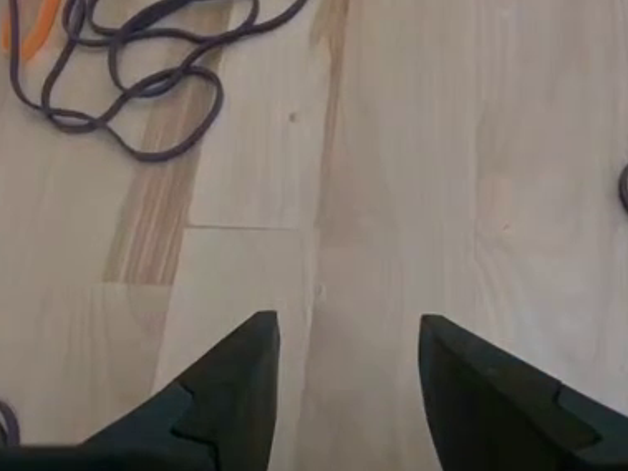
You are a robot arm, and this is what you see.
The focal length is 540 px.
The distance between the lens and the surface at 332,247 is 166 mm.
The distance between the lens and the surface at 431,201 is 166 mm.
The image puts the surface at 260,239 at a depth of 172 mm.
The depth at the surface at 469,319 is 151 mm.
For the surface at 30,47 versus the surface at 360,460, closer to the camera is the surface at 360,460.
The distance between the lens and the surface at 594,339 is 143 mm.
